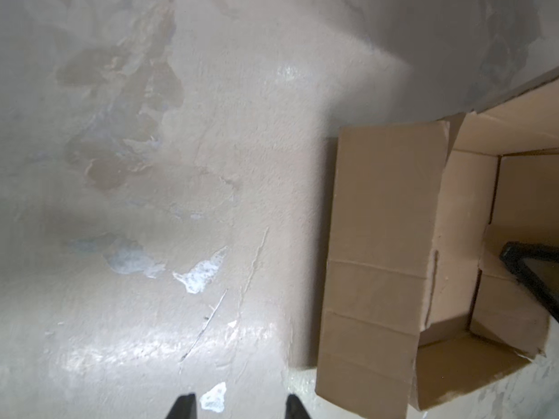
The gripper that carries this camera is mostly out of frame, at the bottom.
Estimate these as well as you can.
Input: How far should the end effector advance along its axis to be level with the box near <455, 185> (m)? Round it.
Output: The box near <455, 185> is 0.17 meters ahead.
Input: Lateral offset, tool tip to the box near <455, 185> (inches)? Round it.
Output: It's 7 inches to the right.
